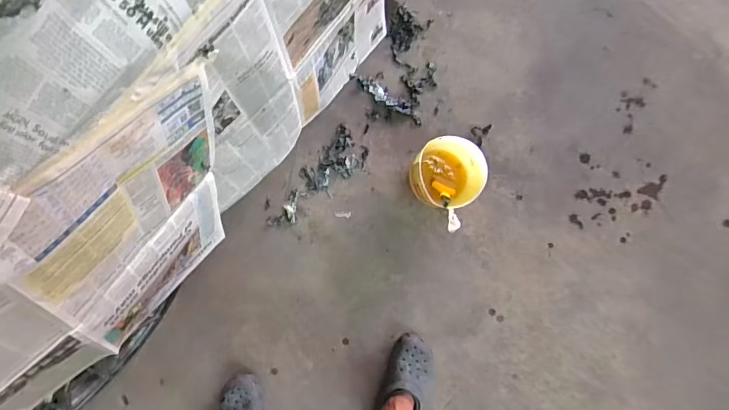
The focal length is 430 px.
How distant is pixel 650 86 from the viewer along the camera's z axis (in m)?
1.235

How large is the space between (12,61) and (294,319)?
927mm

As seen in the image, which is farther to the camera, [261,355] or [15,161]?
[261,355]

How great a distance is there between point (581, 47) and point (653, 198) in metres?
0.460

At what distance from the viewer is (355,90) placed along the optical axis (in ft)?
3.843

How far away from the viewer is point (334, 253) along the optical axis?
3.823ft

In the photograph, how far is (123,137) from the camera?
1.599 feet

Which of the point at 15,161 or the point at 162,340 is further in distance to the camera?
the point at 162,340

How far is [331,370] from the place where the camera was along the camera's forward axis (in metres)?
1.159

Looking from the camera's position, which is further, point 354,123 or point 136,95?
point 354,123

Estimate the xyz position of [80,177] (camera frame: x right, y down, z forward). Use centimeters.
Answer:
(-31.2, -3.0, 46.2)

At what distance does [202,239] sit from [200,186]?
0.635 feet

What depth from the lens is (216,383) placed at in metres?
1.125

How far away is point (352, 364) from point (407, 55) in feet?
2.770

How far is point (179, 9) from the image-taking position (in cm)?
44.3

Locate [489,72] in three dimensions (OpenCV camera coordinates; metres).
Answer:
(0.332, -0.354, 1.184)

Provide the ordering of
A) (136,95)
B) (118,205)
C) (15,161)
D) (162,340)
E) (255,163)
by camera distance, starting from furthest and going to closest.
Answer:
(162,340) > (255,163) > (118,205) > (136,95) > (15,161)

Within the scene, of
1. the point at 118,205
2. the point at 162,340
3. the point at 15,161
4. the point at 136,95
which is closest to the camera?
the point at 15,161

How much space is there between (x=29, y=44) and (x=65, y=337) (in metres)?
0.436

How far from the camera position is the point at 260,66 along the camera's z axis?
2.116 ft

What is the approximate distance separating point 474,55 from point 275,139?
2.050 ft

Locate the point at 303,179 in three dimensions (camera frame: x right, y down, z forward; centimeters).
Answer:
(-16.5, -6.7, 116.0)

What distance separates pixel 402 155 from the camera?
1.181 m
